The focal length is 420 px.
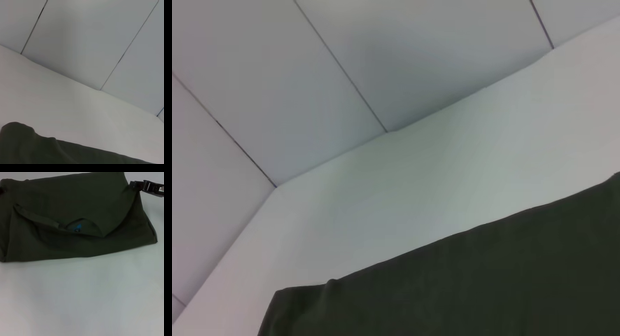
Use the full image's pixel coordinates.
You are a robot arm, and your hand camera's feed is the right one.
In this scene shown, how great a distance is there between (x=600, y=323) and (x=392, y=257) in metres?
0.292

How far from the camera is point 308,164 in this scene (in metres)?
1.115

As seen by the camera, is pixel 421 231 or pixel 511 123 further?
pixel 511 123

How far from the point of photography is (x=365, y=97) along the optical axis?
96.2 cm

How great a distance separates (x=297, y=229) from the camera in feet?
2.808

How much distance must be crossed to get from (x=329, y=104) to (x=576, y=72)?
21.27 inches

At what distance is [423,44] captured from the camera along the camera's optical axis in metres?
0.860

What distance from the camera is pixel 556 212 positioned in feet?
1.515

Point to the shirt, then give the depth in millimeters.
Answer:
[487, 280], 441 millimeters

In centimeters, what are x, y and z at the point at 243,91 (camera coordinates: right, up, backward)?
(-37.6, 19.0, -103.0)

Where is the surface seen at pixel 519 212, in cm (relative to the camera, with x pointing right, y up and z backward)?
(13.9, -4.9, -49.8)

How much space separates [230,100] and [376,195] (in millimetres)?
523

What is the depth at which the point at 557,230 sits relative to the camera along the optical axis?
440 mm

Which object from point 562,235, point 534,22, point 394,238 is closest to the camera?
point 562,235

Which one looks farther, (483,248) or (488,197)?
(488,197)

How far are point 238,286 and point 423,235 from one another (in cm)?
42.7

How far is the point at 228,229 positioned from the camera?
1044mm

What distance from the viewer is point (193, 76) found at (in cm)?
103.9
